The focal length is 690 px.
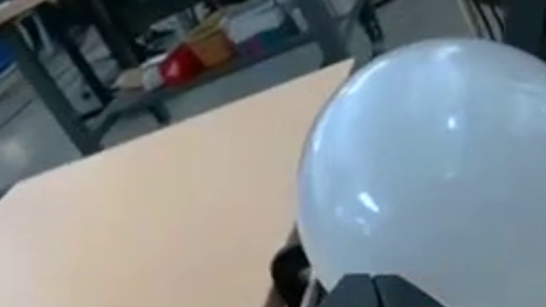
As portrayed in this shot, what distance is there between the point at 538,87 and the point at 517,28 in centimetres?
3.1

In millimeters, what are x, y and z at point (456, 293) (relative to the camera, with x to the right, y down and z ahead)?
(34, 26, 123)

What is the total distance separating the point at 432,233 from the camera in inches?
4.87

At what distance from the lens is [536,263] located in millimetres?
123

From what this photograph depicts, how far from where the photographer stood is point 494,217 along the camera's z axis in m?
0.123

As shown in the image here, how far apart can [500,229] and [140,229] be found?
2.566 ft

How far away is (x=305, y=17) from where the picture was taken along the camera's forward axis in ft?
7.550

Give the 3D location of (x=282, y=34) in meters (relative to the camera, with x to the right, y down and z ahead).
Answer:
(0.038, -0.421, 2.478)

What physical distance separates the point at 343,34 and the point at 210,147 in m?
1.463

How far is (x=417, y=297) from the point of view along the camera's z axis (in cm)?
9.2

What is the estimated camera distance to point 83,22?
3155 mm

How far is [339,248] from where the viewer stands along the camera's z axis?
12.9cm

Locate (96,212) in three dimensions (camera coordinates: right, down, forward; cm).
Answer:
(-25.2, 8.6, 99.6)

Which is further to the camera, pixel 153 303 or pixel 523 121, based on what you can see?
pixel 153 303

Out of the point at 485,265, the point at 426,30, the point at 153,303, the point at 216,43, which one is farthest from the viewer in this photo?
the point at 426,30

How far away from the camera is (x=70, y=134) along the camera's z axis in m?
2.801

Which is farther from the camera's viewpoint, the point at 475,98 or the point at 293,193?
the point at 293,193

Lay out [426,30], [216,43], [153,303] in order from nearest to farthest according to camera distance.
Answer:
[153,303] < [216,43] < [426,30]

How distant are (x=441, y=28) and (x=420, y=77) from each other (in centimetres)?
298.9

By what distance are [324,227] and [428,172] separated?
2.2 centimetres

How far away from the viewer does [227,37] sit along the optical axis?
103.00 inches

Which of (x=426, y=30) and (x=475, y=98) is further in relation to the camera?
(x=426, y=30)

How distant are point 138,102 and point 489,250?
2875mm
